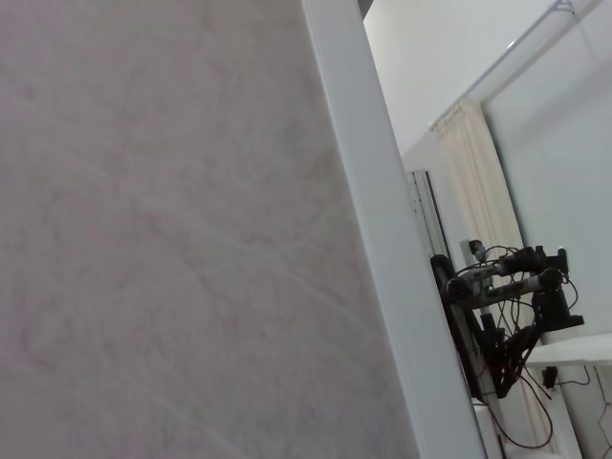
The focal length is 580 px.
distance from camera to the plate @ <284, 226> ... not in the image
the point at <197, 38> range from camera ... 58.0 cm
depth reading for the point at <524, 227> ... 254.3 cm
